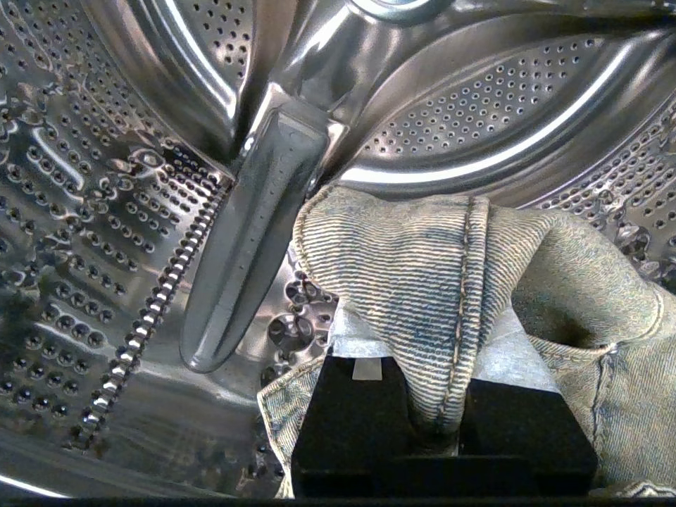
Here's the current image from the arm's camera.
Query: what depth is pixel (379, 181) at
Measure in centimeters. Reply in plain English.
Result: The range from the camera to pixel (379, 181) is 54.1 centimeters.
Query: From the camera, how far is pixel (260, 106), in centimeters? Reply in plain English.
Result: Seen from the camera, pixel (260, 106) lies at a depth of 52.3 centimeters.
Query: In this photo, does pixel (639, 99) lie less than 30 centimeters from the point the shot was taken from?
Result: No.
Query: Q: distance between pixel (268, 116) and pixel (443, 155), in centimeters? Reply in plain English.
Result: The direct distance between pixel (268, 116) and pixel (443, 155) works out to 20.8 centimeters.
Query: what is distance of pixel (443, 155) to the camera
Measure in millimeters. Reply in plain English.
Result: Along the camera's viewing axis, pixel (443, 155) is 533 millimeters out.
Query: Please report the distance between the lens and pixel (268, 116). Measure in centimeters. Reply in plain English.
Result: In this image, the depth of pixel (268, 116) is roughly 51.2 centimeters.
